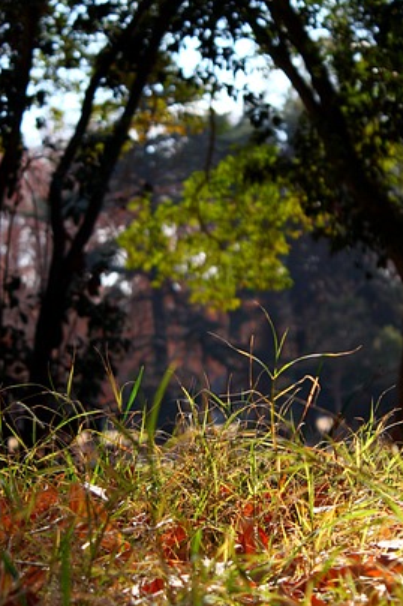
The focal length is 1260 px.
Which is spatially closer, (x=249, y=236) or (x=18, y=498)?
(x=18, y=498)

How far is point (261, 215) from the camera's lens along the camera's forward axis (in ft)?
39.0

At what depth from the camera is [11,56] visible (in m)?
8.51

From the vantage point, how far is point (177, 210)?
12058 millimetres

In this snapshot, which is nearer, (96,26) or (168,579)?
(168,579)

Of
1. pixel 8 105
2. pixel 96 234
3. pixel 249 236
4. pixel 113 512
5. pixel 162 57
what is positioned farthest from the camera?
pixel 96 234

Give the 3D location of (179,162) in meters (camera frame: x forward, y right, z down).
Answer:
(33.27, -0.60, -3.71)

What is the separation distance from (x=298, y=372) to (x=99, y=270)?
26.3 m

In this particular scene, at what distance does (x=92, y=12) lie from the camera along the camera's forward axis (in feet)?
26.6

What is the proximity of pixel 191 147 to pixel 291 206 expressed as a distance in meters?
23.3

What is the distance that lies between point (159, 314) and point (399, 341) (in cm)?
686

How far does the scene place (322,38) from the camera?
9643 millimetres

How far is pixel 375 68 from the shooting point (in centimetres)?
868

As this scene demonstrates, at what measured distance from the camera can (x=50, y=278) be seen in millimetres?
8946

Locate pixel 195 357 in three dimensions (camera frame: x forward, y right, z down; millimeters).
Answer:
(34901, -165, 1509)

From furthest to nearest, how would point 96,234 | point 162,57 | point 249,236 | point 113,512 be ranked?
point 96,234 → point 249,236 → point 162,57 → point 113,512

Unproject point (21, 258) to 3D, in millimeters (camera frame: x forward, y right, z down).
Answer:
(30578, -4358, -1073)

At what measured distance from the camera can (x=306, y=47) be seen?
900cm

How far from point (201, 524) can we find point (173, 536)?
71 mm

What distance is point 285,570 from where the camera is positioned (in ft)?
8.71

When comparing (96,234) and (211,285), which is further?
(96,234)

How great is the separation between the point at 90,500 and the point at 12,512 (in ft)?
0.59

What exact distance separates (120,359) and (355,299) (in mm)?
23567
